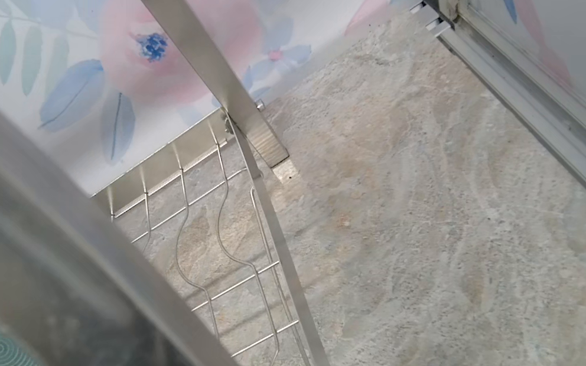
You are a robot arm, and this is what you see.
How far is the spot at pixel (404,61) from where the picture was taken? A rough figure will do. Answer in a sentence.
The spot at pixel (404,61) sits about 35 centimetres away.

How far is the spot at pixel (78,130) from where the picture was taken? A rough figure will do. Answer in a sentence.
The spot at pixel (78,130) sits about 40 centimetres away.

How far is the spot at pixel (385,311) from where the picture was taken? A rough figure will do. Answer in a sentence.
The spot at pixel (385,311) sits about 25 centimetres away.

